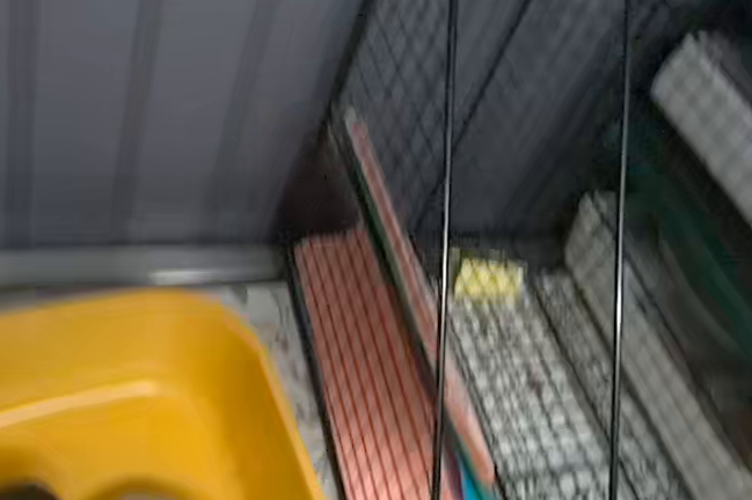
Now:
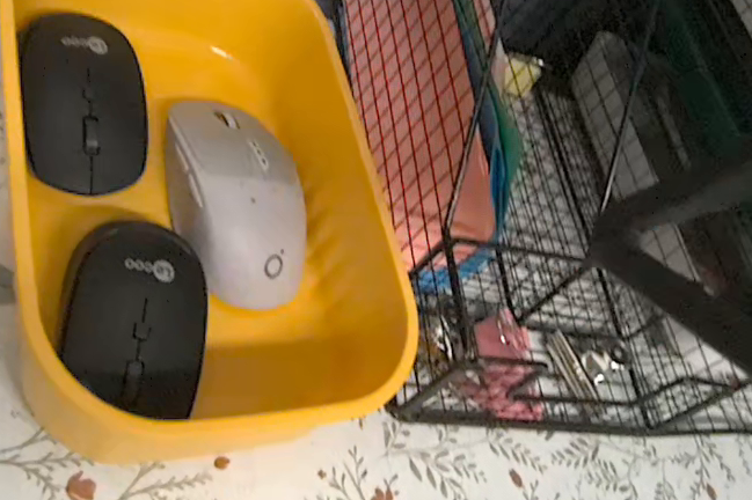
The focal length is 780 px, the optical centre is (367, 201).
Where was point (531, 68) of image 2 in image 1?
[512, 269]
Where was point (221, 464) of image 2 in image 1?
out of view
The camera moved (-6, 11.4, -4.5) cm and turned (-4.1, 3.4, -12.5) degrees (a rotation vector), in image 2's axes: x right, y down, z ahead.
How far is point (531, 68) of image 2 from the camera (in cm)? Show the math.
Same point in image 1: (512, 269)
Lens distortion: small, but non-square pixels can throw off triangulation
Depth ≈ 58.2 cm
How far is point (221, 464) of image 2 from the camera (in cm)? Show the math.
Same point in image 1: out of view, so can't triangulate
Depth ≈ 33.1 cm
